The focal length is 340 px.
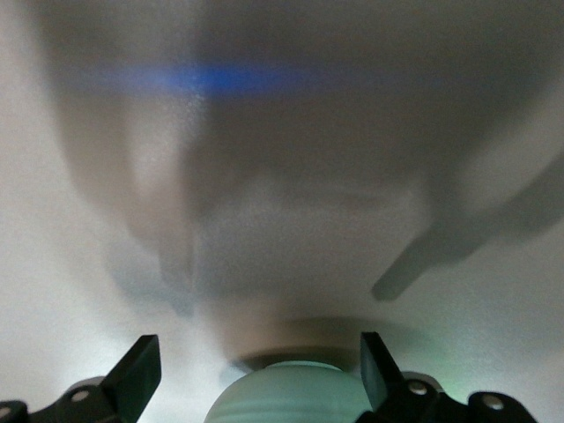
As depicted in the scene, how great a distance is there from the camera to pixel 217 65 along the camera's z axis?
3.10 inches

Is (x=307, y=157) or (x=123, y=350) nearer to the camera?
(x=307, y=157)

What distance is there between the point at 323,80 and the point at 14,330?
228 mm

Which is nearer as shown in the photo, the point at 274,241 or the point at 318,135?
the point at 318,135

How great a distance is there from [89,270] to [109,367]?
128mm

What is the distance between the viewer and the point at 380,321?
6.46 inches

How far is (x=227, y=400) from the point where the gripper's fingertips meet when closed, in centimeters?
4.2

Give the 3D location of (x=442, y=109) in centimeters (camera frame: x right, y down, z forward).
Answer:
(3.9, -2.5, 8.3)

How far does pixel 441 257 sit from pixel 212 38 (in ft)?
0.347

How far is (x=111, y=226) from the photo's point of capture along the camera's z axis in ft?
0.404

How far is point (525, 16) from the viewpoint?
0.068m

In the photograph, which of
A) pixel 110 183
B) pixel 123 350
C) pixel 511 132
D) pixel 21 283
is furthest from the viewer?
pixel 123 350

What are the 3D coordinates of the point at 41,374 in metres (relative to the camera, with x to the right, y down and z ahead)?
(-0.182, 0.121, 0.254)

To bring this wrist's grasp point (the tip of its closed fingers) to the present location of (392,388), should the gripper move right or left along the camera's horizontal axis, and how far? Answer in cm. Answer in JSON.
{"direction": "right", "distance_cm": 4.5}

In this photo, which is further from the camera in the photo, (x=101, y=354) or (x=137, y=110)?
(x=101, y=354)

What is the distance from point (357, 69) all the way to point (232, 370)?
0.206m

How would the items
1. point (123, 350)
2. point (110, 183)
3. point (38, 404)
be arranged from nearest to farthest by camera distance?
point (110, 183) < point (123, 350) < point (38, 404)

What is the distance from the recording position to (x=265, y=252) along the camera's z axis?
0.423 feet

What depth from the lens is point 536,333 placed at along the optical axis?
0.165 meters

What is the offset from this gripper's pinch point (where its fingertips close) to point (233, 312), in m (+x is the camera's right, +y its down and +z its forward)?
(-0.014, -0.011, 0.001)

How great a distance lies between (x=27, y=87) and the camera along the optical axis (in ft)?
0.278

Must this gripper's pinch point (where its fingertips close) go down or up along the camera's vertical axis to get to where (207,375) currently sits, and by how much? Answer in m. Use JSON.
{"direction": "down", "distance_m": 0.053}

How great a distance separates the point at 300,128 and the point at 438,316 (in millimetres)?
120

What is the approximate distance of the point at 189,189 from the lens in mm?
107

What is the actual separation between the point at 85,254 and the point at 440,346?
0.583ft

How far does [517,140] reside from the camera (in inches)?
3.47

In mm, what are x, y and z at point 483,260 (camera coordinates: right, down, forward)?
(74, 18, 126)
